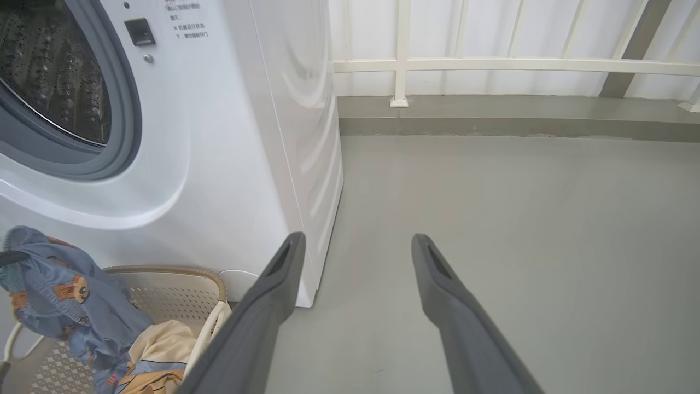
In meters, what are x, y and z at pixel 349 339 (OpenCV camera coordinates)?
(0.001, 0.231, 0.432)

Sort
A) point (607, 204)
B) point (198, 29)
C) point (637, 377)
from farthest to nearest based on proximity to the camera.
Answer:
1. point (607, 204)
2. point (637, 377)
3. point (198, 29)

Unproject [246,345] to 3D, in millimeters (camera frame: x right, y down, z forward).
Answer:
(-24, 35, 63)

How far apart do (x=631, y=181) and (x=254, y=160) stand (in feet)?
2.985

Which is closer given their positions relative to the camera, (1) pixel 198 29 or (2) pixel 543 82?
(1) pixel 198 29

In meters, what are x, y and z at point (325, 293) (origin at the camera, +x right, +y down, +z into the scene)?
(-0.044, 0.180, 0.499)

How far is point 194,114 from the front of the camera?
248 mm

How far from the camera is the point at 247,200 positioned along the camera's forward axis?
1.015ft

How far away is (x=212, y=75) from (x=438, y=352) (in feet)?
1.509

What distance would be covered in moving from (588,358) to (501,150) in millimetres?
590

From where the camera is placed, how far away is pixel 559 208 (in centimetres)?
60.9

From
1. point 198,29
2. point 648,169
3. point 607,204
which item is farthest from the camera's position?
point 648,169

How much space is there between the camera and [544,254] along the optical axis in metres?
0.517

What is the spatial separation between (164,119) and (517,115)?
959 mm

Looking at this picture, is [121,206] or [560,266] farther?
[560,266]

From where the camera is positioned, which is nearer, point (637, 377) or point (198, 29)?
point (198, 29)

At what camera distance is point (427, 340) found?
41.9 cm

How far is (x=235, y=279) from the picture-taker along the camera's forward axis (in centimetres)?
42.3

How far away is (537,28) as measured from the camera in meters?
0.819

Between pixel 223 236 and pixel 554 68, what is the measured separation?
1080 millimetres

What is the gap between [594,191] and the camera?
0.642 meters

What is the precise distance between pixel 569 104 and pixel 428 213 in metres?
0.728

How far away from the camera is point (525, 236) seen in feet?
1.821
